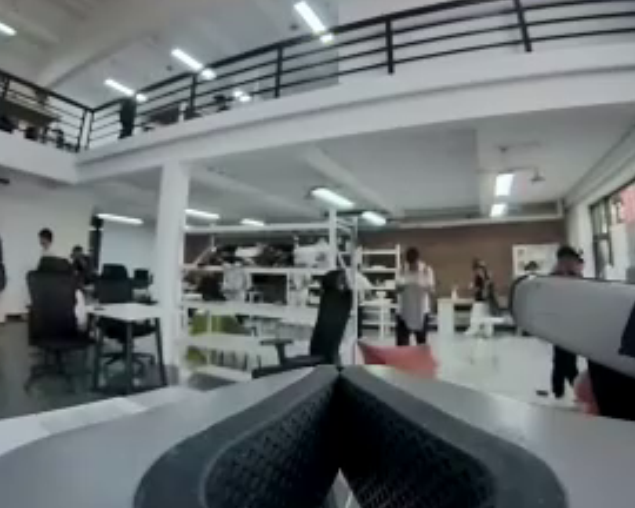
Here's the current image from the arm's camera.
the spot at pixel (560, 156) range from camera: 13.5 feet
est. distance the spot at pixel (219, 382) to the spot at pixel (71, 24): 25.2 feet
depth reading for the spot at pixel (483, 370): 15.5 feet
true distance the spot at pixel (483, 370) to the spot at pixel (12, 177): 25.6 feet
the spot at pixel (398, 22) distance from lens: 10.2 feet
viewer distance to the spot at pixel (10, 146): 13.8 feet
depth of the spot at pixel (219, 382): 12.7 feet
